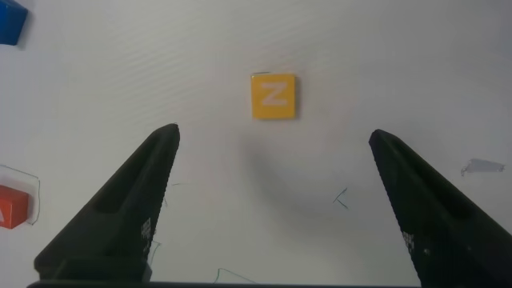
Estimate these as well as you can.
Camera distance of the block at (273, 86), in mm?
175mm

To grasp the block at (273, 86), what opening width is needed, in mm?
29mm

